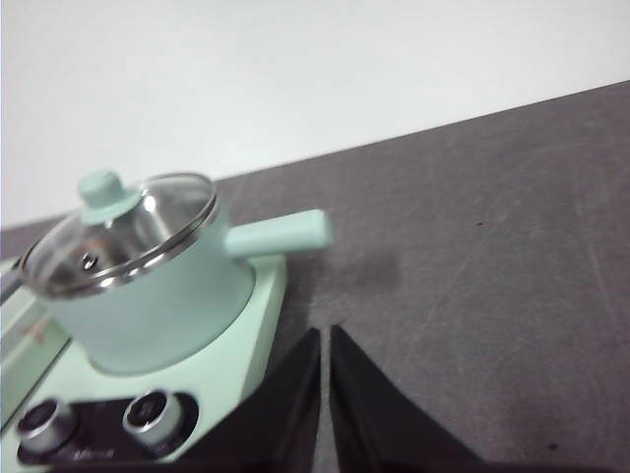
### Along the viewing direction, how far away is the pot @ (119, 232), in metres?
approx. 0.321 m

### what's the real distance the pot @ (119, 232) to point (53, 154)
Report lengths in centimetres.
approx. 63.5 cm

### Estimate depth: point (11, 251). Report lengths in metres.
approx. 0.785 m

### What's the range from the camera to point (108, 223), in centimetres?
approx. 33.1 cm

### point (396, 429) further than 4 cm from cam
yes

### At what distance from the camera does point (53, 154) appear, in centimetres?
approx. 82.7 cm

